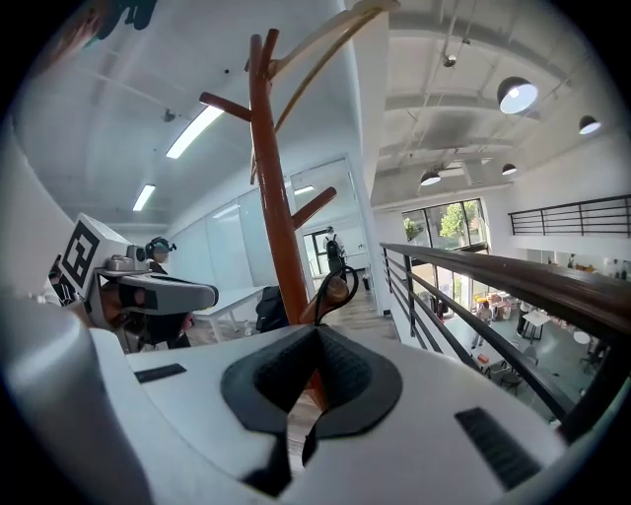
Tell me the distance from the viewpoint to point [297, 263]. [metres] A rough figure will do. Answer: 0.2 m
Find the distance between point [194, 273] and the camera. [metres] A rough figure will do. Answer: 3.1 m
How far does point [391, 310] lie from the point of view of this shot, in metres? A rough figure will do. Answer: 2.0 m
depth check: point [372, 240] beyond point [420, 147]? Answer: no
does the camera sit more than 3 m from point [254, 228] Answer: no
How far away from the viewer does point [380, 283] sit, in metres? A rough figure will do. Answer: 2.0 m
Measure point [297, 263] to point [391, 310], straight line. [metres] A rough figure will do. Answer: 2.3 m
